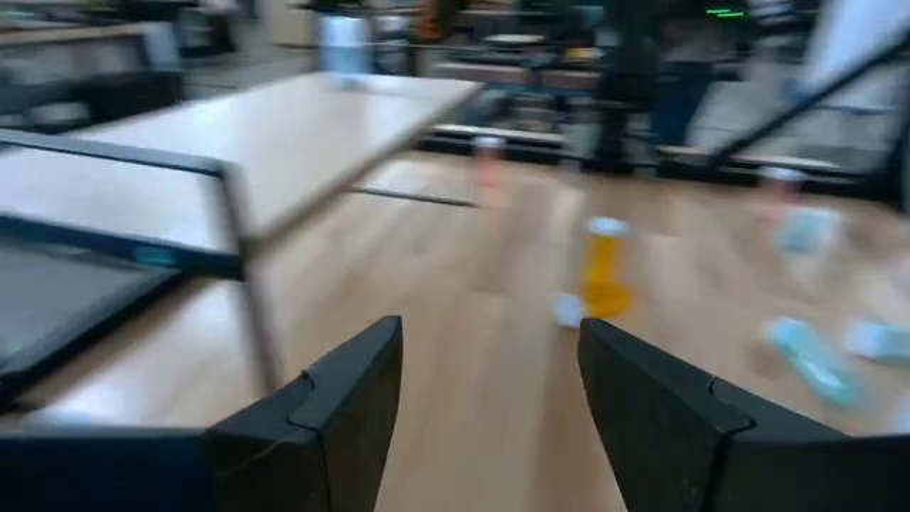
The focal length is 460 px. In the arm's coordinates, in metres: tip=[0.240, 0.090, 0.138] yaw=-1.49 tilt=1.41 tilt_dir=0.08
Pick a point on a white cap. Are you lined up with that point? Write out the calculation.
White cap: pixel (605, 226)
Spot straight below the gripper: below the picture
Gap right in the picture ≈ 0.116 m
Gap up in the picture ≈ 0.275 m
Picture right, in the arm's axes = (cos(yaw), sin(yaw)) = (cos(-1.49), sin(-1.49)) = (0.081, -0.997)
Picture up, in the arm's axes = (-sin(yaw), cos(yaw)) = (0.997, 0.081)
Move = gap right · picture right + gap up · picture up = 0.116 · (0.081, -0.997) + 0.275 · (0.997, 0.081) = (0.284, -0.093) m
Goal = tip + move = (0.240, 0.090) + (0.284, -0.093) = (0.524, -0.003) m
Length of the move = √(0.284² + (-0.093)²) = 0.299 m
Lined up (within 0.02 m)? 0.299 ≥ 0.02, so no
